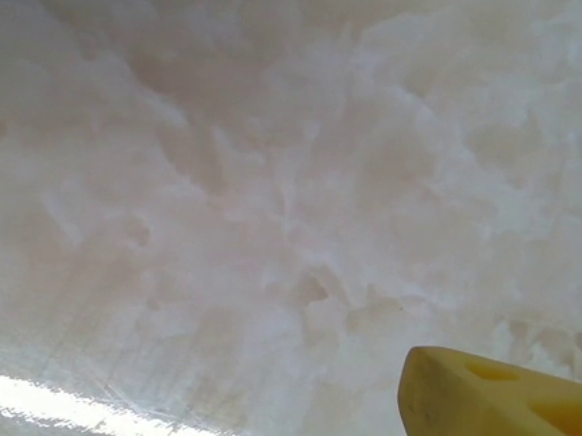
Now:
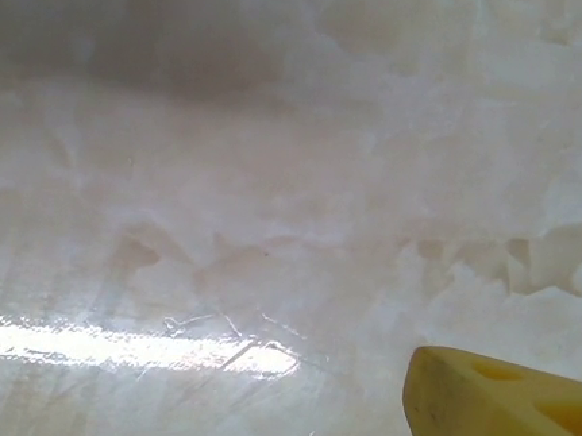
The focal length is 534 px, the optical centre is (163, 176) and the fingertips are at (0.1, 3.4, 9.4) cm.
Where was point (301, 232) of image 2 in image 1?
[428, 295]
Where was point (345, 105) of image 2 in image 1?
[473, 202]
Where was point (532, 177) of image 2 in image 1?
out of view
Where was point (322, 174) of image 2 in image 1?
[449, 252]
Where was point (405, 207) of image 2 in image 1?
[504, 290]
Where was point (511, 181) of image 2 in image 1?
out of view
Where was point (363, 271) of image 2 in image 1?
[468, 337]
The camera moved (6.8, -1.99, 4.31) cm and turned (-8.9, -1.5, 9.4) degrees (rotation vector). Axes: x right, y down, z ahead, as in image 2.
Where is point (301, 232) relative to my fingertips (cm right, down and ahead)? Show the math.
Match in image 1: (428, 295)
Lens distortion: small
Without the rotation = (428, 295) rotated by (8.9, 1.5, -9.4) degrees = (450, 166)
Disparity in x = 450 − 301 = 149 px
Pixels from centre = 450 − 163 = 287 px
Depth = (focal length × move right − pixels from centre × move ahead) ÷ disparity = (534 × 6.8 − 287 × 4.31) ÷ 149 = (3631.2 − 1236.97) ÷ 149 = 2394.23 ÷ 149 = 16.1 cm
Right of the camera = (x − centre x) × depth ÷ focal length = (301 − 163) × 16.1 ÷ 534 = 4.2 cm
Down from the camera = (y − centre y) × depth ÷ focal length = (232 − 176) × 16.1 ÷ 534 = 1.7 cm
From the fingertips = (right, down, depth) − fingertips = (4.2, 1.7, 16.1) − (0.1, 3.4, 9.4) = (4.1, -1.7, 6.7) cm
Between the fingers? no
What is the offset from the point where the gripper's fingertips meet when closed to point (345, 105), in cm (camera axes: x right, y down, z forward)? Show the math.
Match in image 1: (473, 202)
Lens distortion: small
Without the rotation = (473, 202) rotated by (8.9, 1.5, -9.4) degrees = (489, 65)
Disparity in x = 489 − 345 = 144 px
Pixels from centre = 489 − 163 = 326 px
Depth = (focal length × move right − pixels from centre × move ahead) ÷ disparity = (534 × 6.8 − 326 × 4.31) ÷ 144 = (3631.2 − 1405.06) ÷ 144 = 2226.14 ÷ 144 = 15.5 cm
Right of the camera = (x − centre x) × depth ÷ focal length = (345 − 163) × 15.5 ÷ 534 = 5.3 cm
Down from the camera = (y − centre y) × depth ÷ focal length = (105 − 176) × 15.5 ÷ 534 = -2.1 cm
From the fingertips = (right, down, depth) − fingertips = (5.3, -2.1, 15.5) − (0.1, 3.4, 9.4) = (5.2, -5.5, 6.1) cm
Between the fingers? no
